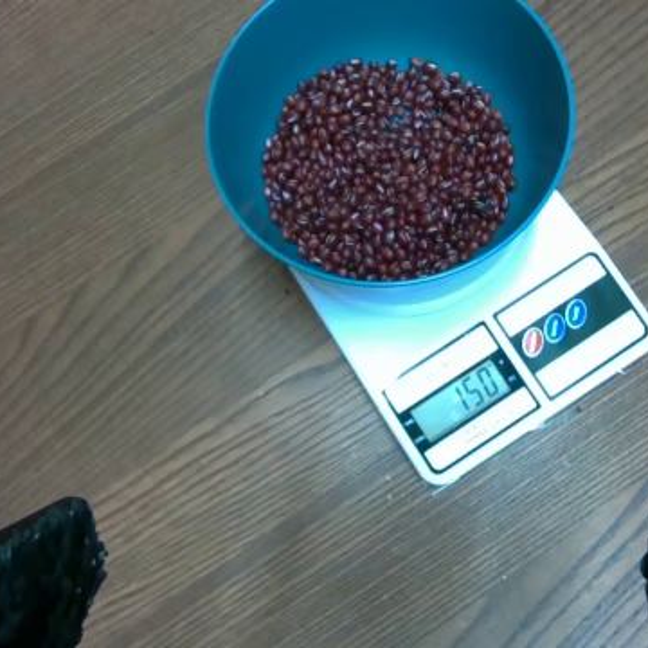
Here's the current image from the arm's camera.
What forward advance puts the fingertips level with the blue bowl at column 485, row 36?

262 mm

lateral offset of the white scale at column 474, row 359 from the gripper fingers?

right 48 mm

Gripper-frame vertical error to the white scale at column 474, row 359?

down 84 mm

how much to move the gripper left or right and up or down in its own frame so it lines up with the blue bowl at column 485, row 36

right 51 mm / up 74 mm

